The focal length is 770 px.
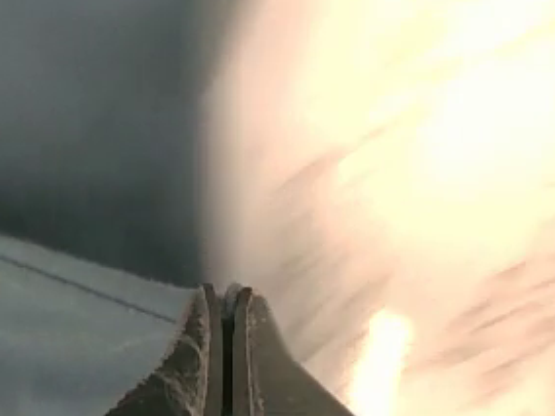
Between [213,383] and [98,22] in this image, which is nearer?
[213,383]

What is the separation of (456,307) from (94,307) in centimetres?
12.6

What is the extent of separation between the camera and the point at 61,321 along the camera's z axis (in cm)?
25.5

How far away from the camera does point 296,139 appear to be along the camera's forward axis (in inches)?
10.84

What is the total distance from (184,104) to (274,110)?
0.107ft

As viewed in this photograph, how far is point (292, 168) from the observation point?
0.275 metres

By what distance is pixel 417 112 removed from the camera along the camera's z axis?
0.275 metres

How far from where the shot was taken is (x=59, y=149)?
274mm

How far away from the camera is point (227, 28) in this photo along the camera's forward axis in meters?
0.277

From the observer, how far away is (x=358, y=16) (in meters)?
0.277

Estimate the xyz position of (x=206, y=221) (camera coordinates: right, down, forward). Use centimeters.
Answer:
(-2.6, 0.5, 27.3)

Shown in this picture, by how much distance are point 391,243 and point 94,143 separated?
112 mm

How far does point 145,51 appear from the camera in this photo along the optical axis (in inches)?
10.85

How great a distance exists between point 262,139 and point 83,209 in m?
0.069

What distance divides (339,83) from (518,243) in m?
0.085

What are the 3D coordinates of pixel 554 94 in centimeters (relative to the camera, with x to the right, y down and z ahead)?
(9.8, -4.0, 27.5)

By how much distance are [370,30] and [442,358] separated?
0.120m

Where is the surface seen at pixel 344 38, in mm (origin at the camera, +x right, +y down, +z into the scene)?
(24, -61, 277)

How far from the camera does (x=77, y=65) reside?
10.83 inches

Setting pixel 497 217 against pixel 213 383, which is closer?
pixel 213 383

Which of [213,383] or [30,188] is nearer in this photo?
[213,383]
